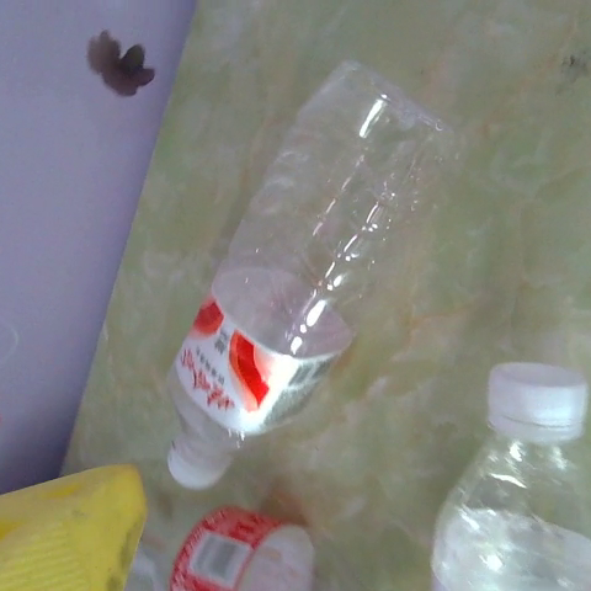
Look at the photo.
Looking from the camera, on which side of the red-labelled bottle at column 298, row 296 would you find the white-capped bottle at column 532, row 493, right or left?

right

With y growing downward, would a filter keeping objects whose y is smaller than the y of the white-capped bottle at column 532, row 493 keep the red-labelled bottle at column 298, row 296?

yes

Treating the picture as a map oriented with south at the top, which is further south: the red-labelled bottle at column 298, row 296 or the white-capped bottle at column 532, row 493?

the red-labelled bottle

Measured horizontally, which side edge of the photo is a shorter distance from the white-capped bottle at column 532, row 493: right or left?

right

